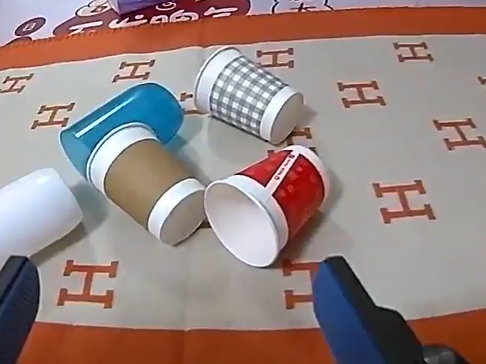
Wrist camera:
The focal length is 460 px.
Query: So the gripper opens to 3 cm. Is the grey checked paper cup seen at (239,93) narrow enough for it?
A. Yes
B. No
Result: B. No
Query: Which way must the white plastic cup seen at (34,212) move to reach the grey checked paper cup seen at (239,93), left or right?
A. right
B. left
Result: A. right
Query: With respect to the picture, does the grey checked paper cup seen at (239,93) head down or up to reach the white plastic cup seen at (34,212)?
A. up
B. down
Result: B. down
